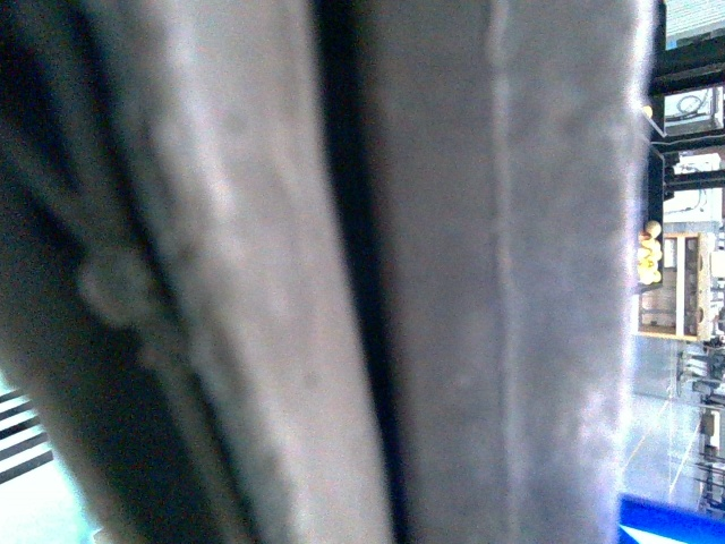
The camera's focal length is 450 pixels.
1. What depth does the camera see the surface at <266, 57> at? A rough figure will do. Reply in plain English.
6 centimeters from the camera.
